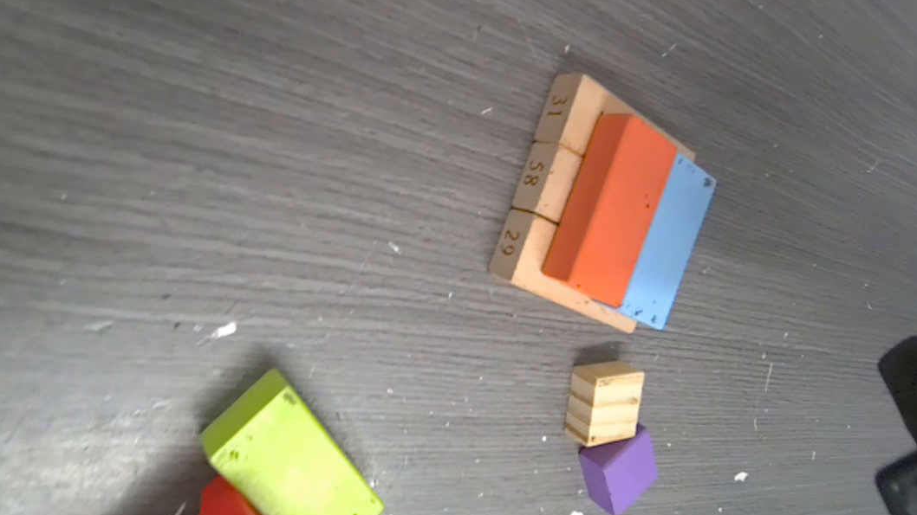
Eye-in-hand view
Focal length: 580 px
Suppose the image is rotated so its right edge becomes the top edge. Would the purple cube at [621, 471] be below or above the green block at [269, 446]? Above
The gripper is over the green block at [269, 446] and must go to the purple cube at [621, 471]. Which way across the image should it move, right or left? Right
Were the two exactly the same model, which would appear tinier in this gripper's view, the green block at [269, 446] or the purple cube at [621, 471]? The purple cube
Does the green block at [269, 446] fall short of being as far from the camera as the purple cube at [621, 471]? Yes
